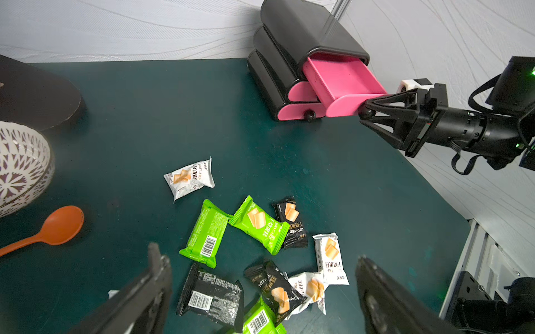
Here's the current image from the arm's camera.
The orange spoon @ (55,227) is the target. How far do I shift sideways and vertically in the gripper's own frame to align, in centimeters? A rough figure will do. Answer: left: 24 cm, down: 8 cm
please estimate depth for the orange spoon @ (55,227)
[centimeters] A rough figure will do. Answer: 22 cm
